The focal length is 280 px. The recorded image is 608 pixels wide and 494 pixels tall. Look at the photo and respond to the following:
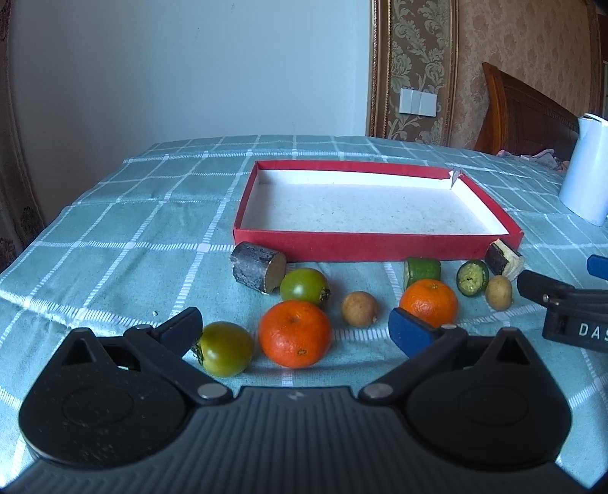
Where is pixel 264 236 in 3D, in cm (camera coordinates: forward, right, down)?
(23.7, -2.5, -0.4)

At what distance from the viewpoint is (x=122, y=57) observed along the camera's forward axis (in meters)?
0.616

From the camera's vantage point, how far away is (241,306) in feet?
0.695

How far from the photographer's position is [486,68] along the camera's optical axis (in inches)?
34.15

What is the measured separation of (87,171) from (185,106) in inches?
16.30

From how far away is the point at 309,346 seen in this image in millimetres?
155

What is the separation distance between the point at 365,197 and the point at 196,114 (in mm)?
678

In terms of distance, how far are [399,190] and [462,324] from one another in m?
0.244

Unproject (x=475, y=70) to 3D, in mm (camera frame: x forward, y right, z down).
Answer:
(892, 795, -750)

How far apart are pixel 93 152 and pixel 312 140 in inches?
28.65

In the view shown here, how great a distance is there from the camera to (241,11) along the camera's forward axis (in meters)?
0.642

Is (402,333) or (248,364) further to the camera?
(248,364)

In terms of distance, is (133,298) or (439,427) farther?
(133,298)

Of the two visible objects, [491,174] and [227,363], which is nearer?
[227,363]

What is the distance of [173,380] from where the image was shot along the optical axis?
6.3 cm

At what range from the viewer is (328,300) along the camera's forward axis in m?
0.219

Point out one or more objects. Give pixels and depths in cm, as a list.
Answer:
- green tomato (224, 353): 14.8 cm
- checked cloth (114, 228): 30.5 cm

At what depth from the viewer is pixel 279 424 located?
49 millimetres
